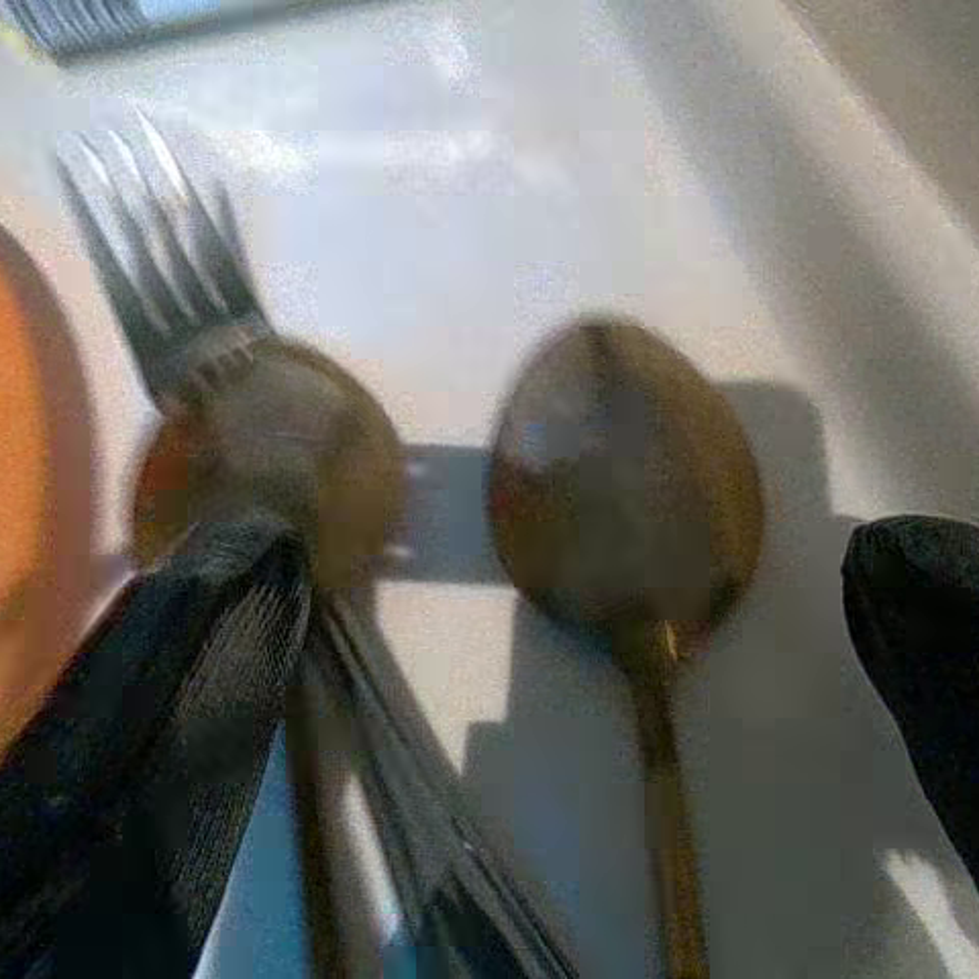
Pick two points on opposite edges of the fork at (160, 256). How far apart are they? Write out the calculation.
Real size ≈ 2.4 cm
Opposite edges: (104, 284), (217, 228)
Apparent size = √((217 - 104)² + (284 - 228)²) = 126 px
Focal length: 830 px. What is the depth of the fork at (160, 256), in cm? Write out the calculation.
Distance = focal length × real size / apparent size = 830 × 2.4 / 126 = 15.8 cm
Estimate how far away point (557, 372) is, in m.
0.135
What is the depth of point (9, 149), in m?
0.184
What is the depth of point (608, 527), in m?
0.117
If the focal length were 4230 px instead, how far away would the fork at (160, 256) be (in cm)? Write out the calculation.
Distance = focal length × real size / apparent size = 4230 × 2.4 / 126 = 80.6 cm
